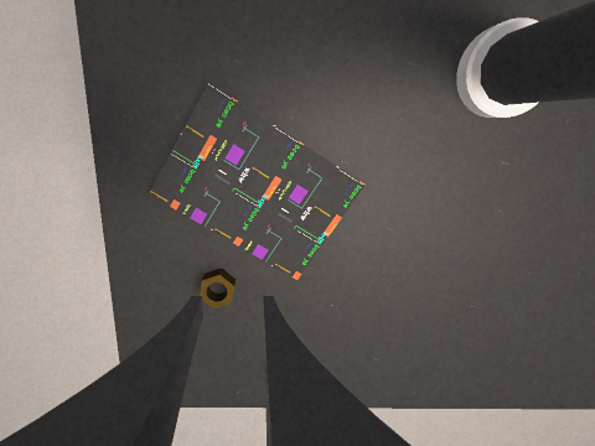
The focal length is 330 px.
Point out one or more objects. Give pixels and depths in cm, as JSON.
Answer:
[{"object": "book", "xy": [254, 183], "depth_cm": 36.0}, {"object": "nut", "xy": [212, 295], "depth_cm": 39.1}]

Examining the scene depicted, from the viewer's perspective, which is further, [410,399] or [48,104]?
[48,104]

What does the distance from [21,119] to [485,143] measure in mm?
1366

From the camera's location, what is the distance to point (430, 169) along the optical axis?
1.273ft

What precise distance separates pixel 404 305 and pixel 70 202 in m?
1.225

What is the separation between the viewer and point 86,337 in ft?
4.268

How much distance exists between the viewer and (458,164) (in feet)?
1.280

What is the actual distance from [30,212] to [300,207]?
4.144 feet

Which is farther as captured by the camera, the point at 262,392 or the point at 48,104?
the point at 48,104

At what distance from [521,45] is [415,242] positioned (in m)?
0.209

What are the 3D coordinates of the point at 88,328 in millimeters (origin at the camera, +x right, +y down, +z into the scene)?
(-872, 443, 1292)

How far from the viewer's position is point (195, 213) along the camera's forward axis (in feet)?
1.185

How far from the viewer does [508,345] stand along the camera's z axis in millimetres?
465

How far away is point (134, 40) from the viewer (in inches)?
12.46

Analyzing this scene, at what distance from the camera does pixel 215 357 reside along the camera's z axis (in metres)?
0.425

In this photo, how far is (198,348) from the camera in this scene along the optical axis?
1.374 feet

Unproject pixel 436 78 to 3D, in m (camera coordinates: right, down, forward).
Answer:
(0.141, -0.149, 0.362)
